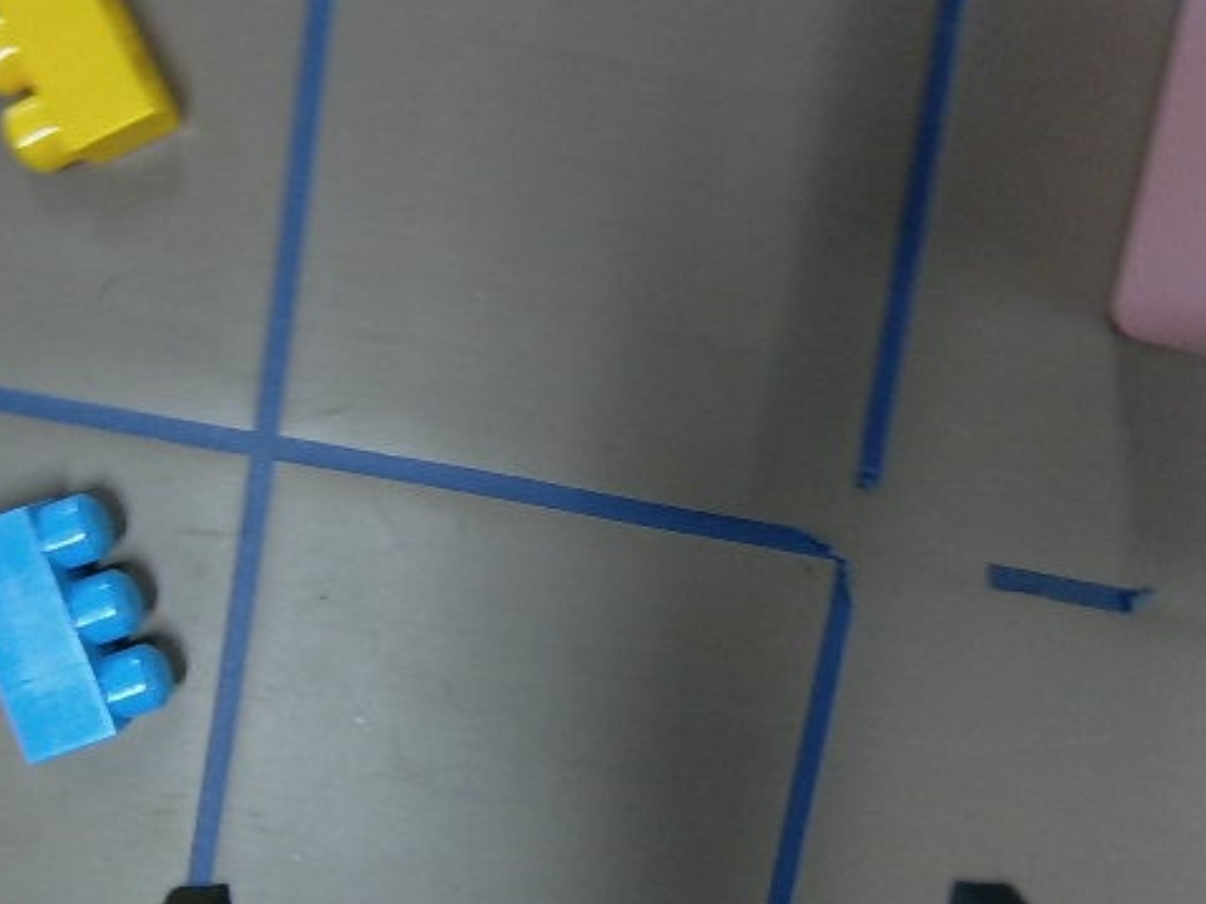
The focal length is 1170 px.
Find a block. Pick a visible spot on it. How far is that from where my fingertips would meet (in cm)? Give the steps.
Where the fingertips would meet: at (598, 902), depth ~ 16.0 cm
Block: at (51, 618), depth ~ 44.6 cm
Forward = object depth - fingertip depth = 44.6 - 16.0 = 28.6 cm
Right of the fingertips ~ -18.7 cm
Down from the fingertips ~ -0.6 cm
Total distance = sqrt(forward**2 + right**2 + down**2) = sqrt(28.6**2 + (-18.7)**2 + (-0.6)**2) = 34.2 cm
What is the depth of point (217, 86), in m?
0.453
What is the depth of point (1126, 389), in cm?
46.7
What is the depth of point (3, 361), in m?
0.466
